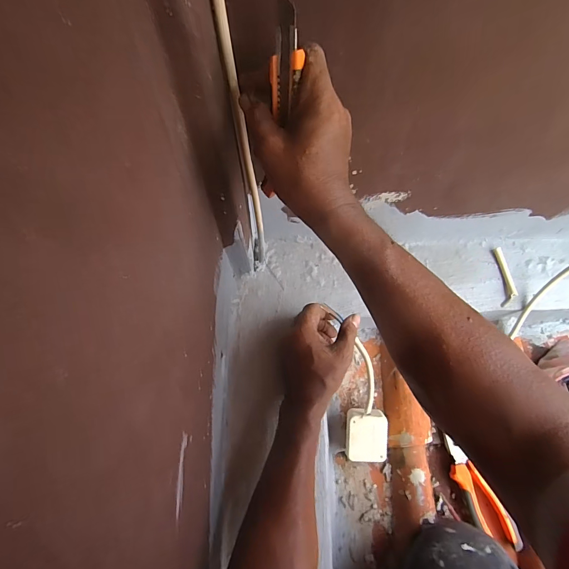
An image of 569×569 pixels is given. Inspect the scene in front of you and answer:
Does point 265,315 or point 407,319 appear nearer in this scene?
point 407,319

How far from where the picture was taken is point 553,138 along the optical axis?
42.7cm

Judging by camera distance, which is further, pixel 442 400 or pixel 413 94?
pixel 413 94

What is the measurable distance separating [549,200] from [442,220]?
15.3cm

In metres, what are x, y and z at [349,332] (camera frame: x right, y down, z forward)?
(0.089, 0.064, 0.452)

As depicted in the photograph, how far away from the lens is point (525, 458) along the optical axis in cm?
23.9

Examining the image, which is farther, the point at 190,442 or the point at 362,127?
the point at 362,127

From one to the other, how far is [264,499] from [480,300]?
43.5cm

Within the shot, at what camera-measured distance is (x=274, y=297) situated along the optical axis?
21.04 inches

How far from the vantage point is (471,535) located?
39.1cm

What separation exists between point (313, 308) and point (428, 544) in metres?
0.325

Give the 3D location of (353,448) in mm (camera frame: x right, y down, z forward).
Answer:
(101, 237, 483)

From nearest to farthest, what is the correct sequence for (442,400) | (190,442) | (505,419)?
(505,419)
(442,400)
(190,442)

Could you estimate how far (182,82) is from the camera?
29.3 centimetres

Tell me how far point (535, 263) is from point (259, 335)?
0.478m

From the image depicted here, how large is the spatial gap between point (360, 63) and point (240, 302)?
0.337 meters

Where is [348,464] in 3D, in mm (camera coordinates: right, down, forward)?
(103, 286, 532)

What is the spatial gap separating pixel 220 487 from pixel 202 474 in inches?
3.28

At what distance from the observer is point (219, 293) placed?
1.472 feet

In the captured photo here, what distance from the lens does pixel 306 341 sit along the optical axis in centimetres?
43.3

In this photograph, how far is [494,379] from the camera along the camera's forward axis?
0.242 metres

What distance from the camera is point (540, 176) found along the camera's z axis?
0.461 meters

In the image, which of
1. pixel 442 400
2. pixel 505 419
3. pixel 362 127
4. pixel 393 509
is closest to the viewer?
pixel 505 419
